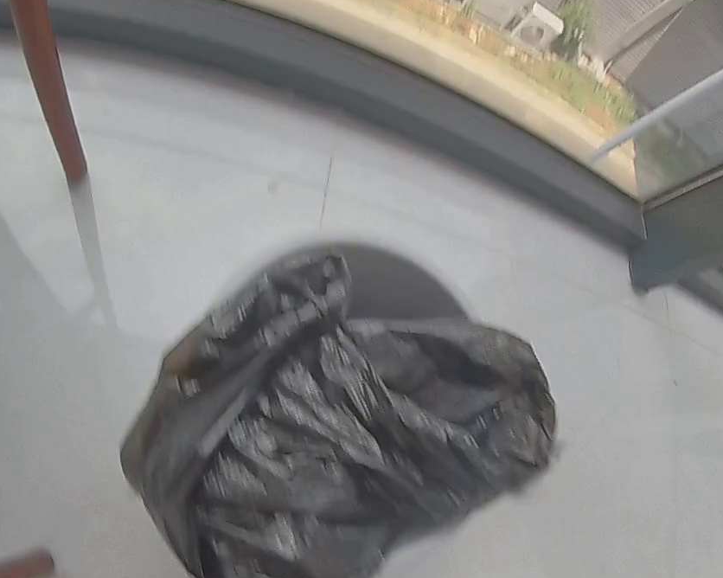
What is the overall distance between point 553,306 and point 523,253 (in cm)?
10.0

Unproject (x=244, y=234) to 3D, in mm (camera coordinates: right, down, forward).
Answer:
(-136, -66, 532)

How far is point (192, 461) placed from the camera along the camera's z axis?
21.4 centimetres

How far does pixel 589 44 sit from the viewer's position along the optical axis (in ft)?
1.81

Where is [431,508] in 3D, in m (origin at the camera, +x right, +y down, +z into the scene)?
(0.041, 0.130, 0.245)

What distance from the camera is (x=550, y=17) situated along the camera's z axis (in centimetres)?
53.2

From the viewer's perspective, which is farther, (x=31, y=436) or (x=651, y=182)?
(x=651, y=182)

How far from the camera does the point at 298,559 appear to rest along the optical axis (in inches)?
8.32

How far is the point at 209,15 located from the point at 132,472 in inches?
21.94

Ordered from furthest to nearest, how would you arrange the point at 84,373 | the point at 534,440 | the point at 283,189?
1. the point at 283,189
2. the point at 84,373
3. the point at 534,440

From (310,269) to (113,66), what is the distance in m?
0.48

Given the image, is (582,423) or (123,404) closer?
(123,404)

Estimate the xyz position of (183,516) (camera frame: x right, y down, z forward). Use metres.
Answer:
(-0.101, 0.119, 0.217)

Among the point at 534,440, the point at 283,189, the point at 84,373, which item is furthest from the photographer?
the point at 283,189

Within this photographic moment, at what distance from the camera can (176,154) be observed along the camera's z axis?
529mm

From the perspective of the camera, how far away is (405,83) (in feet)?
2.12

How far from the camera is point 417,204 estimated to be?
650 millimetres

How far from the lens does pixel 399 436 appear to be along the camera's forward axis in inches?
9.61

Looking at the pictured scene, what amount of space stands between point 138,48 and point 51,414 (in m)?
0.46

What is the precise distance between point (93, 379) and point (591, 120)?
776mm

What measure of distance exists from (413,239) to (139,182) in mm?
352

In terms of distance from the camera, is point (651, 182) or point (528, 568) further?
point (651, 182)

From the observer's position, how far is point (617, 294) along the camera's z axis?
2.592ft
